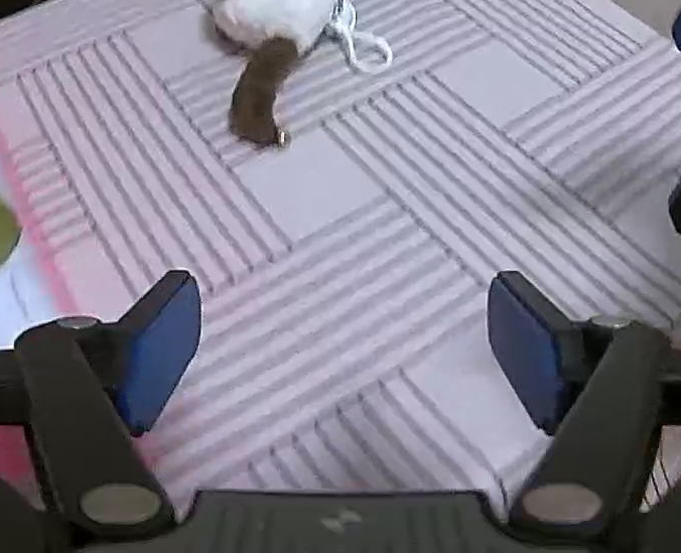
* **point x=523, y=144 z-depth (cm):** 37.3
* **distance from point x=412, y=110 to point x=269, y=447 (cm):** 19.5
* **dist point x=58, y=340 to point x=206, y=134 (cm):** 29.2
